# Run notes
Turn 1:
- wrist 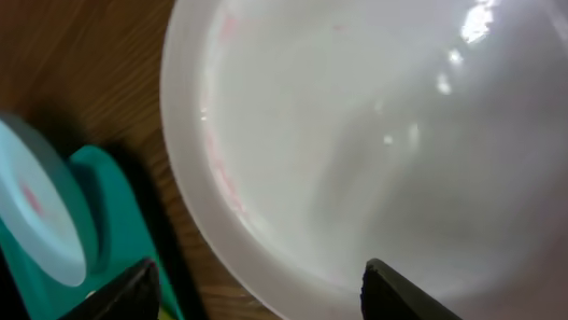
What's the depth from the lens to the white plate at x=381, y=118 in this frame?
approx. 0.140m
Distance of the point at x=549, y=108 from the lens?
approx. 0.110m
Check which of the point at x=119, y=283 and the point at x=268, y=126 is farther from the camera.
the point at x=268, y=126
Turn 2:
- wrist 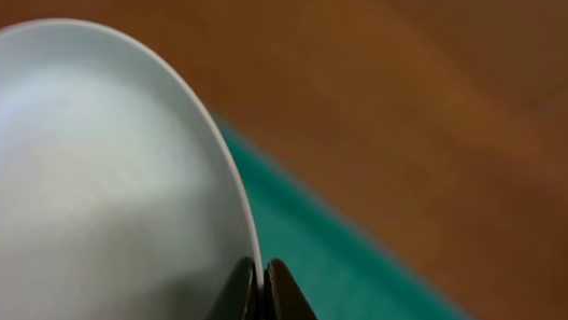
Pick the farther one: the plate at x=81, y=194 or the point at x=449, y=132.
the point at x=449, y=132
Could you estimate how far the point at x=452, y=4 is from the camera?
approx. 0.356m
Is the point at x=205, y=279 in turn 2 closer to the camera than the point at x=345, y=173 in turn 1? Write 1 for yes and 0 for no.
1
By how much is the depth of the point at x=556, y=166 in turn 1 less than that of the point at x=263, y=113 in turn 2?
0.155m
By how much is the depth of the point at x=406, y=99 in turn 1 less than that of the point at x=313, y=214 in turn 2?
0.111m
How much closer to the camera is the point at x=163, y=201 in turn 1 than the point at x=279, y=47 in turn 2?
0.061m
